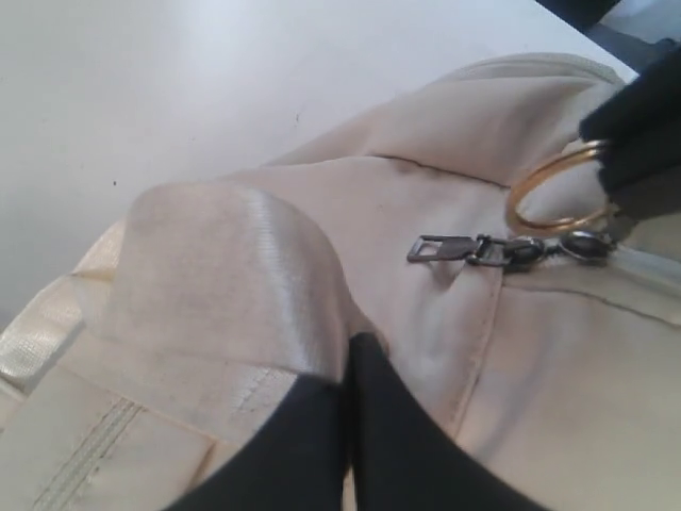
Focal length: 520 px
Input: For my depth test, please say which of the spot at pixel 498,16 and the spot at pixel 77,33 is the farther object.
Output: The spot at pixel 498,16.
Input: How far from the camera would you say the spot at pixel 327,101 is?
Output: 43.3 centimetres.
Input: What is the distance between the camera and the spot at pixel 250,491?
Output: 6.2 centimetres.
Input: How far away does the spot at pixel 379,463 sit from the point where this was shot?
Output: 7.0 centimetres.
